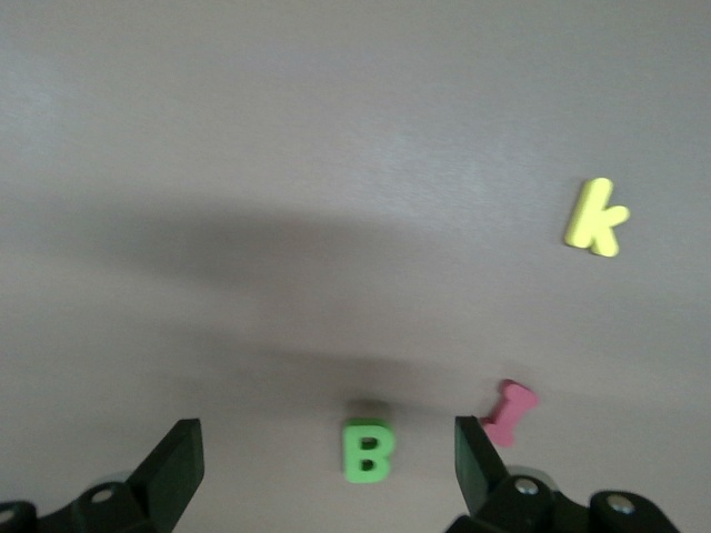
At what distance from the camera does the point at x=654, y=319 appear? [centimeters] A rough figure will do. 21
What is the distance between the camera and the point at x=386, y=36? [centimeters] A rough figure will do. 19
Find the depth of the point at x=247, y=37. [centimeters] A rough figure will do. 19
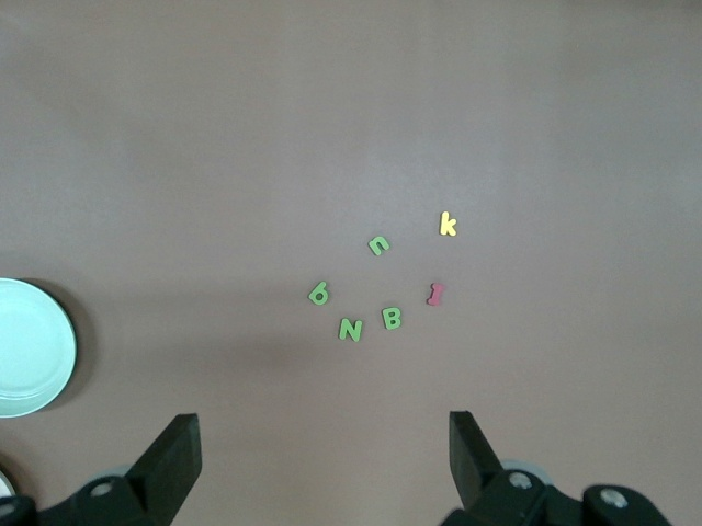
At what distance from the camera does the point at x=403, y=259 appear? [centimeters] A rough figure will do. 63
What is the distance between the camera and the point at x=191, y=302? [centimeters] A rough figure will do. 62
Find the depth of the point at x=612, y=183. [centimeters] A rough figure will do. 63
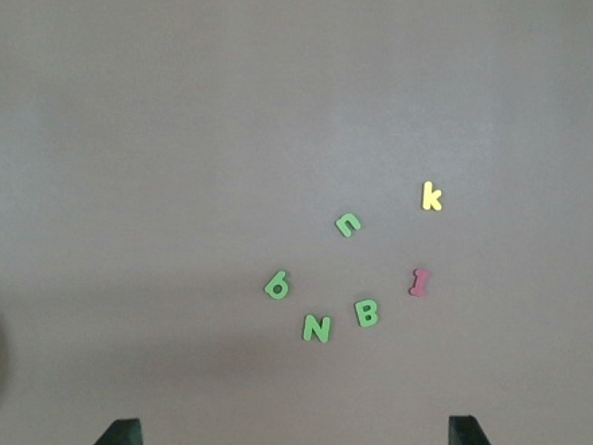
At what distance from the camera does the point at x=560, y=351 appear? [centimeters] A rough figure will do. 62
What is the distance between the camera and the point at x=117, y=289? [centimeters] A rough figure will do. 63
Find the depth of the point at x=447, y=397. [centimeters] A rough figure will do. 63
